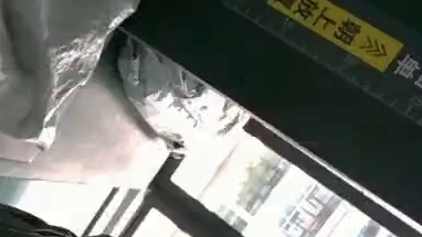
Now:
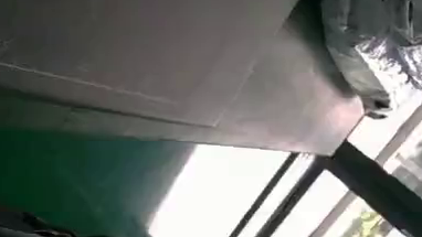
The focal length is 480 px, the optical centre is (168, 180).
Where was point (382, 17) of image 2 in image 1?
[164, 75]
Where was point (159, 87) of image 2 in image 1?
out of view
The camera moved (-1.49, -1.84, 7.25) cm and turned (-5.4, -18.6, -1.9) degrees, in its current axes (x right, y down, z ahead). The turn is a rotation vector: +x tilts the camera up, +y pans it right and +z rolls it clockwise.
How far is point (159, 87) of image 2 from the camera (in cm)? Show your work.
In image 1: out of view, so can't triangulate
Estimated depth ≈ 30.6 cm
